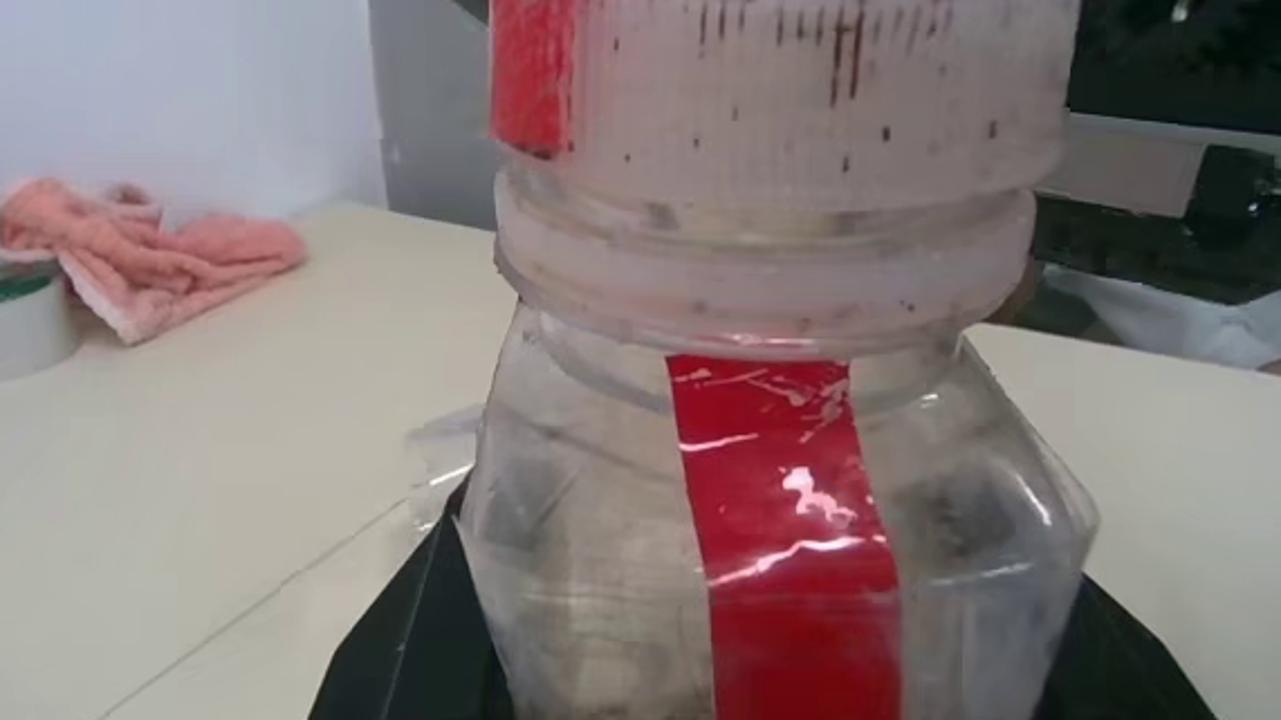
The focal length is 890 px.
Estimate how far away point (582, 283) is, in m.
0.061
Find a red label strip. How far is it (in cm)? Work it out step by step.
Position in the image: (802, 575)
Opposite edges: (715, 649), (897, 629)
Span in pixels = √((897 - 715)² + (649 - 629)²) = 183 px
True span ≈ 1.2 cm
Depth = focal length · true span / span in pixels = 890 · 1.2 / 183 = 5.8 cm
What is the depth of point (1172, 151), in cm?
8.2
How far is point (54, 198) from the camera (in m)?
0.559
